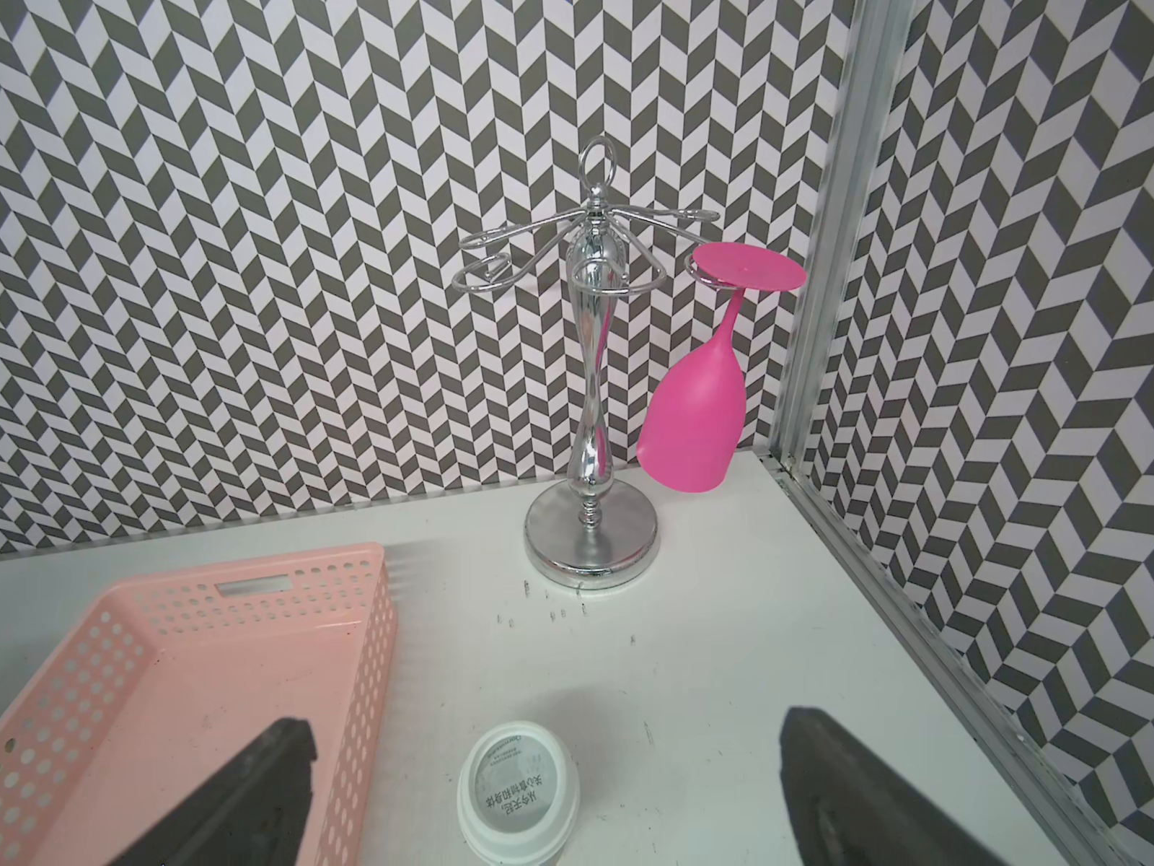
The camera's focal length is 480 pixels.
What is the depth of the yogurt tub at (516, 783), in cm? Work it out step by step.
Actual size: about 7.2 cm
Edges: (457, 793), (579, 793)
Size in pixels = 579 - 457 = 122 px
Distance = focal length * actual size / size in pixels = 480 * 7.2 / 122 = 28.3 cm
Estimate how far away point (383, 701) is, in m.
0.404
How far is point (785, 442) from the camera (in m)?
0.640
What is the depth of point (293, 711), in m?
0.406
